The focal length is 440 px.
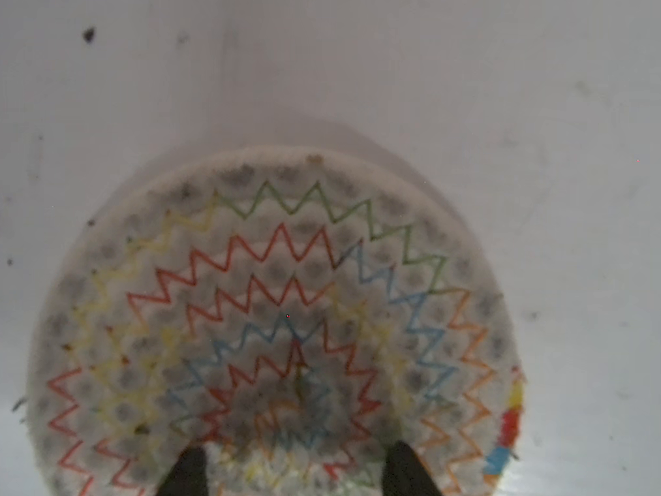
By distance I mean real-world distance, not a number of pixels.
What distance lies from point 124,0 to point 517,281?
8.9 centimetres

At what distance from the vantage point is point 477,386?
0.089m

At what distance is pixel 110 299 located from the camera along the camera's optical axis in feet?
0.253

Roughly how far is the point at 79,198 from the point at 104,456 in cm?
4.7

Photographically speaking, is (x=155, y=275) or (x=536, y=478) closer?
(x=155, y=275)

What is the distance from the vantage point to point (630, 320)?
0.096 m

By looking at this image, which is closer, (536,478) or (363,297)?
(363,297)

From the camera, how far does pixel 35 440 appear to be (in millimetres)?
84

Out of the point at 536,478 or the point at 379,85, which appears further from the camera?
the point at 536,478

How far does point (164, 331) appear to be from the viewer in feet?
0.259

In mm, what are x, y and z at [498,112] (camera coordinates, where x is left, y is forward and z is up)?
(-30, 82, 24)

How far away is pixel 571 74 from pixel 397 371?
0.060 m

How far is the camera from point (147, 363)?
8.1cm

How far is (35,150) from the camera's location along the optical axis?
0.076 meters

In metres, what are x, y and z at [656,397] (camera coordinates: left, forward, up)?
(-0.068, 0.101, -0.029)

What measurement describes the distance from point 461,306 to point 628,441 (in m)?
0.053

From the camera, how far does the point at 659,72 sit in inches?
3.25

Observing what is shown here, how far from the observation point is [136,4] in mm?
71

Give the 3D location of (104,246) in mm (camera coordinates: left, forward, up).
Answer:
(40, 75, 0)

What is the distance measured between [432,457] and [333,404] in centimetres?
2.3

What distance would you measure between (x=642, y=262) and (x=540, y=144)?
31 mm
